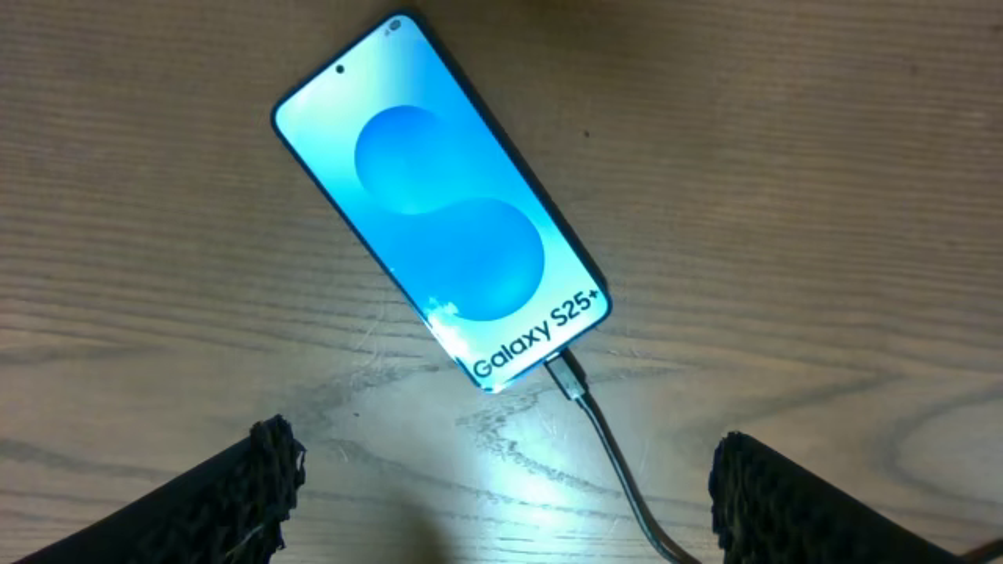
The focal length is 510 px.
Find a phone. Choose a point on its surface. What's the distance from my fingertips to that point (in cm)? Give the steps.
Where the fingertips would meet: pixel (500, 462), depth ~ 9.5 cm
Phone: pixel (387, 130), depth ~ 21.1 cm
Ahead = object depth - fingertip depth = 21.1 - 9.5 = 11.6 cm
Right of the fingertips ~ -4.8 cm
Down from the fingertips ~ -9.7 cm
Straight-line distance = sqrt(ahead**2 + right**2 + down**2) = sqrt(11.6**2 + (-4.8)**2 + (-9.7)**2) = 15.9 cm
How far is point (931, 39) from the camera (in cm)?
22.1
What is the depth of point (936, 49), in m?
0.221
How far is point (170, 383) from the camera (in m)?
0.241
